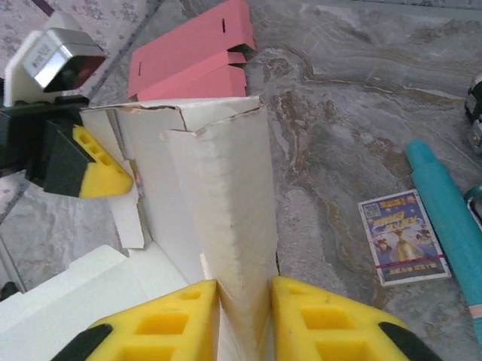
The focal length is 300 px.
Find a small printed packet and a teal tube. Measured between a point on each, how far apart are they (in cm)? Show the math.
Small printed packet: pixel (403, 237), depth ~ 29.1 cm
Teal tube: pixel (444, 203), depth ~ 27.5 cm
Difference in the image plane ~ 4.7 cm
Depth difference = 29.1 - 27.5 = 1.6 cm
Total distance = sqrt(difference in the image plane**2 + depth difference**2) = sqrt(4.7**2 + 1.6**2) = 5.0 cm
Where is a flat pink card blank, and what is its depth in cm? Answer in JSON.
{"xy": [193, 53], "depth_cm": 53.4}
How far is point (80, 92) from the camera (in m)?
0.717
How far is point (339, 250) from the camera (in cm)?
33.1
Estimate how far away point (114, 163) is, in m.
0.242
